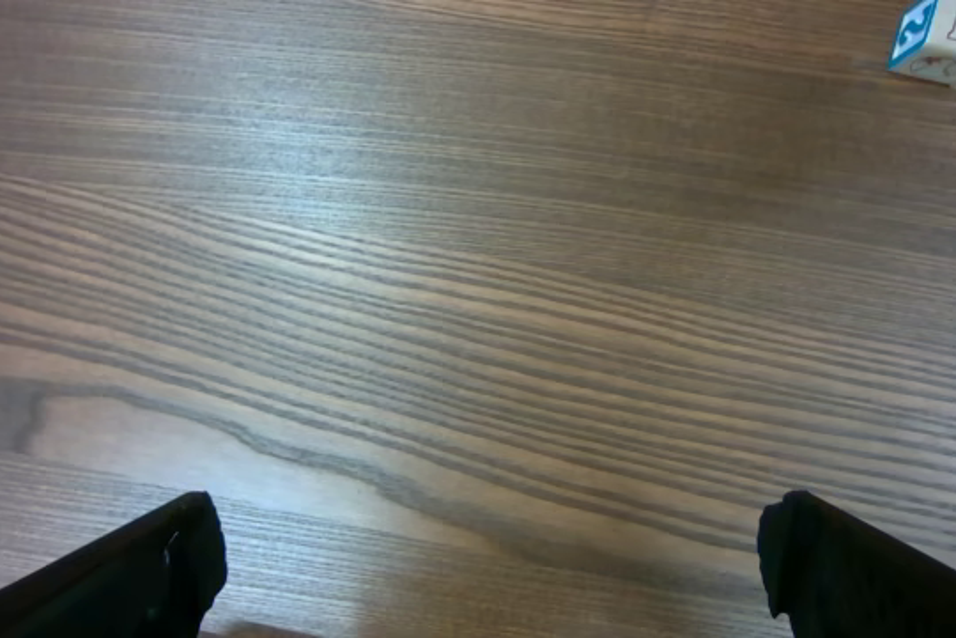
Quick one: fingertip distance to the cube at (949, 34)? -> I'd put it at 29.7 centimetres.
